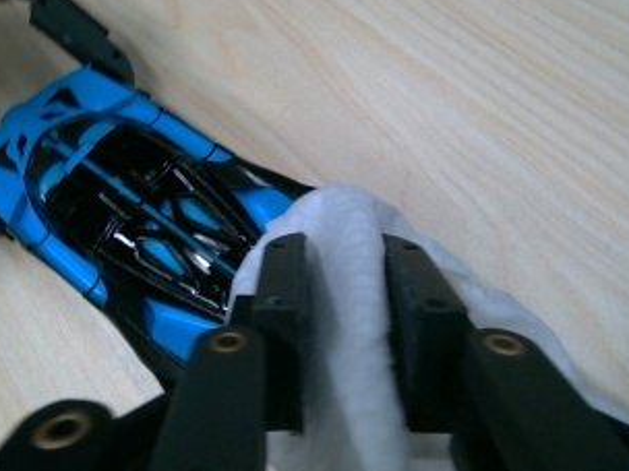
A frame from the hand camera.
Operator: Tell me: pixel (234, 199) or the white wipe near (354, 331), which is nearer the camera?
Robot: the white wipe near (354, 331)
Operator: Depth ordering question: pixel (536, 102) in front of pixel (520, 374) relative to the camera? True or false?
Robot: false
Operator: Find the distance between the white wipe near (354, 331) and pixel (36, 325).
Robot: 5.0 in
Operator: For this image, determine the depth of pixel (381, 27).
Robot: 7.1 in
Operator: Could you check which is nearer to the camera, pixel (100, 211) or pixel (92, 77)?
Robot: pixel (100, 211)
